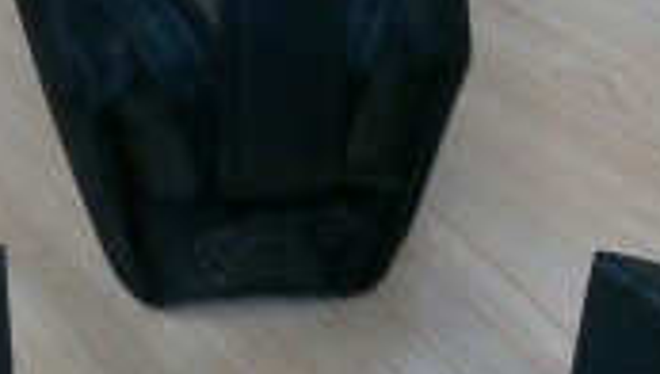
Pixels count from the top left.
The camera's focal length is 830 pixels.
Camera distance of point (509, 47)? Round it. Don't use digits.
twenty-four centimetres
Point (89, 104) — depth? Round it. Don't use digits.
thirteen centimetres
farther from camera: point (486, 227) or point (318, 116)?
point (486, 227)
How far back from the lens is point (295, 40)? Round it. Don't use digits.
thirteen centimetres
